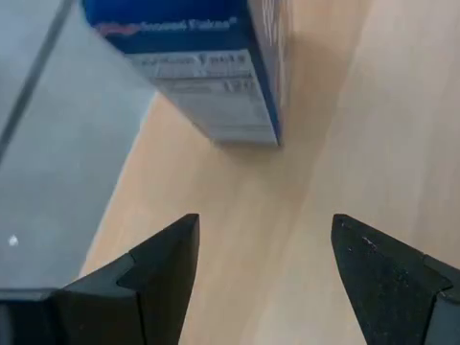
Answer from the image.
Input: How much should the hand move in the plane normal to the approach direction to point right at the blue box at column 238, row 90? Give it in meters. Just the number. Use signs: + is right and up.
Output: (-0.011, 0.046)
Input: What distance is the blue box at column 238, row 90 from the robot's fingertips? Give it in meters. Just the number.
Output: 0.051
